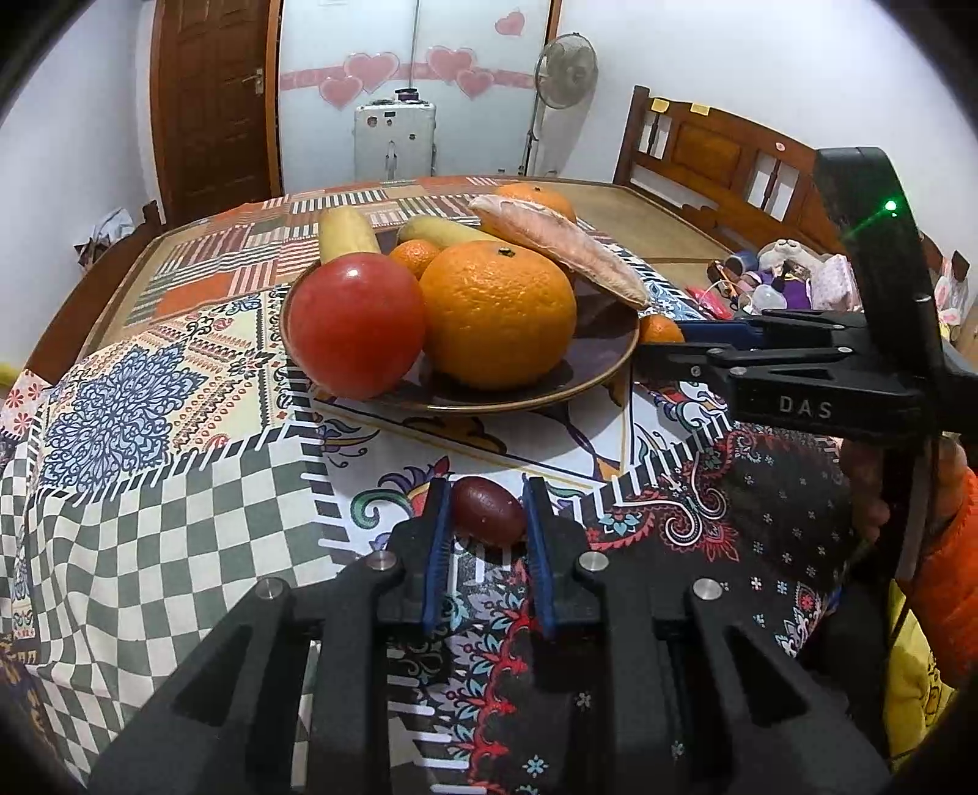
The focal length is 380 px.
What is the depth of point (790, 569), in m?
0.112
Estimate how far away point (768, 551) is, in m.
0.119
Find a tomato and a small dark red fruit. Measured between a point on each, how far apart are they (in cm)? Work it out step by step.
Tomato: pixel (358, 328), depth ≈ 10.4 cm
Small dark red fruit: pixel (489, 511), depth ≈ 11.5 cm
Difference in the image plane ≈ 6.8 cm
Depth difference = 11.5 − 10.4 = 1.1 cm
Straight-line distance = √(difference in the image plane² + depth difference²) = √(6.8² + 1.1²) = 6.9 cm
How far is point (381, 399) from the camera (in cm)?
13.0
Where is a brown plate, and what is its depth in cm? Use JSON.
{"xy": [551, 398], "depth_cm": 13.7}
